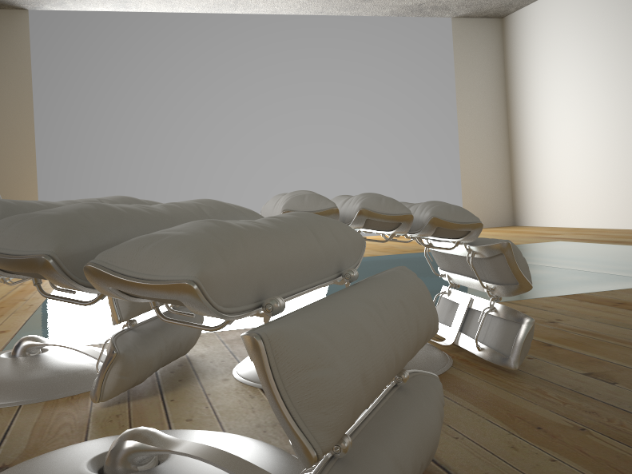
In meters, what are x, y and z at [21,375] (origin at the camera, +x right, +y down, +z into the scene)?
(-0.68, 0.32, 1.67)

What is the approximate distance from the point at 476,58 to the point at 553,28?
3.48 ft

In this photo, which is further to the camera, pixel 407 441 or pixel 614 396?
pixel 614 396

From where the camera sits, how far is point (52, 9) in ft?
22.5

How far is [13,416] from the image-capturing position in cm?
150

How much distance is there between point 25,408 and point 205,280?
1095 millimetres

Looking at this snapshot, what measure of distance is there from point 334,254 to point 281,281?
0.20 metres

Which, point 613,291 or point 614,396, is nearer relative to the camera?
point 614,396

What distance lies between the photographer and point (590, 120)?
683 centimetres

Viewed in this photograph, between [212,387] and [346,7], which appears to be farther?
[346,7]

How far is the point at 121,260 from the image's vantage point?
673 millimetres

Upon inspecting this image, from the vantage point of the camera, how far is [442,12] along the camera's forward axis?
7781 millimetres

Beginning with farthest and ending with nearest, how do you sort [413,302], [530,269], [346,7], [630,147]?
[346,7] → [630,147] → [530,269] → [413,302]

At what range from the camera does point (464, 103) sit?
8107 millimetres

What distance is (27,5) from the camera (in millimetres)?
6703

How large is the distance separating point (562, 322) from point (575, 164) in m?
5.37

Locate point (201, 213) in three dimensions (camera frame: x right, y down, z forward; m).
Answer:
(-0.16, -0.03, 1.00)

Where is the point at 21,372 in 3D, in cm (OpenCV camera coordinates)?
(-69, 32, 168)

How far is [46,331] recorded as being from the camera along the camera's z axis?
102 inches

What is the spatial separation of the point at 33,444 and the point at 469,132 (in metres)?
7.37

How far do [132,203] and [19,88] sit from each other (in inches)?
252

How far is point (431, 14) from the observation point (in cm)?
786

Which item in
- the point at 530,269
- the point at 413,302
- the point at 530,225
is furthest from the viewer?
the point at 530,225
